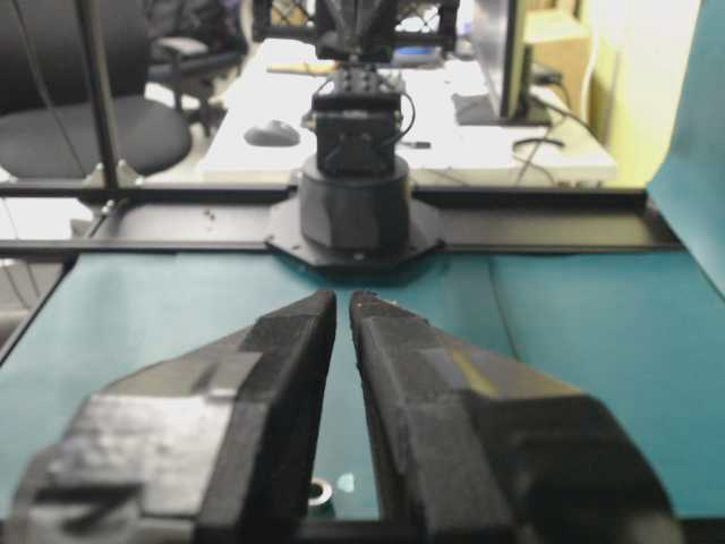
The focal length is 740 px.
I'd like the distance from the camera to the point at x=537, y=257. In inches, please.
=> 28.7 inches.
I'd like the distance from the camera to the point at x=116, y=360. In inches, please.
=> 23.1 inches.
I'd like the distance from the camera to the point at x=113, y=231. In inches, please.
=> 30.5 inches.
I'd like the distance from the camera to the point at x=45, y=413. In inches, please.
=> 20.9 inches.
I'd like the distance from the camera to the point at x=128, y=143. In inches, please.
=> 61.5 inches.
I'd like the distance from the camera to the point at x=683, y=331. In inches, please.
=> 24.5 inches.
